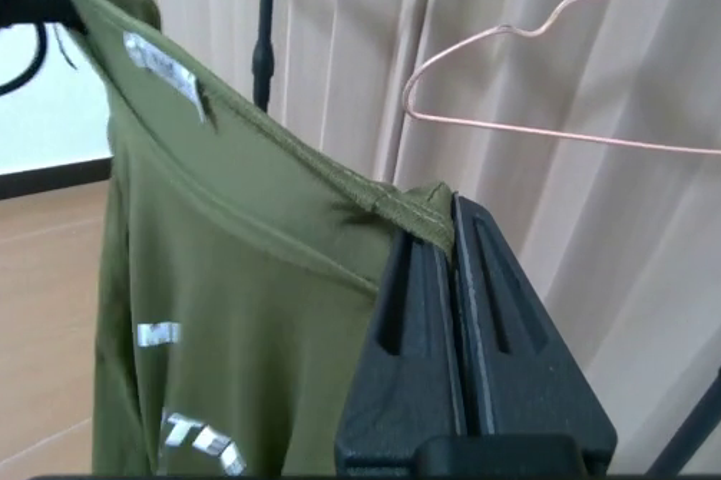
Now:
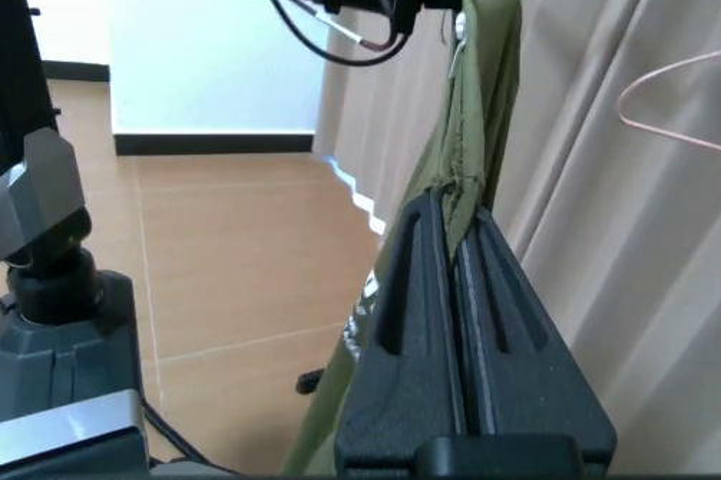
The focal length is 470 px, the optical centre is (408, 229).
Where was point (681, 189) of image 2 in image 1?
[509, 157]
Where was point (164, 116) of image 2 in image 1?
out of view
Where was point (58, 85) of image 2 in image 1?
out of view
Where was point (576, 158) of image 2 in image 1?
[408, 141]
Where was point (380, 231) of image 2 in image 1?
hidden
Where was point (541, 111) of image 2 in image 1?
[364, 96]
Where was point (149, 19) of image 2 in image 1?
out of view
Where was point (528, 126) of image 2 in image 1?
[354, 115]
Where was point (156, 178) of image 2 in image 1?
out of view
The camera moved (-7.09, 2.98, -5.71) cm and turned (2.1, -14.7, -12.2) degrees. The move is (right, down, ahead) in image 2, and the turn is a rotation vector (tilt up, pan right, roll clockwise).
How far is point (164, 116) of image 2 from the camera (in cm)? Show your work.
Match in image 1: out of view, so can't triangulate
Depth ≈ 170.1 cm
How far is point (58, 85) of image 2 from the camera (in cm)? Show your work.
Match in image 1: out of view, so can't triangulate
Depth ≈ 199.0 cm
